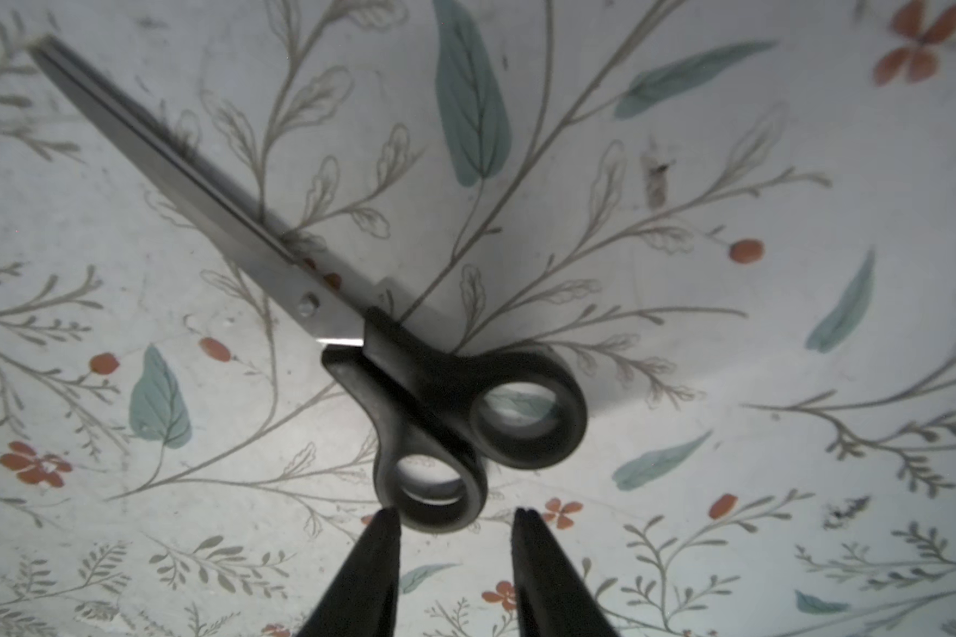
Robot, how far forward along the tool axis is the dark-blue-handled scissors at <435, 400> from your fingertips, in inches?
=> 0.4 inches along the approach axis.
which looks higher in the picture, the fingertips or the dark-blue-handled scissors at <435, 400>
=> The dark-blue-handled scissors at <435, 400> is higher in the picture.
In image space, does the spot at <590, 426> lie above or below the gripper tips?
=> In the image, the spot at <590, 426> is above the gripper tips.
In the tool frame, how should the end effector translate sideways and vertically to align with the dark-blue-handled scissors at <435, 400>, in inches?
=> The gripper should go 0.3 inches left and 1.2 inches up.
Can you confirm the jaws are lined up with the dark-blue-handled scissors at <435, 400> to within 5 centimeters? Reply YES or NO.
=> YES
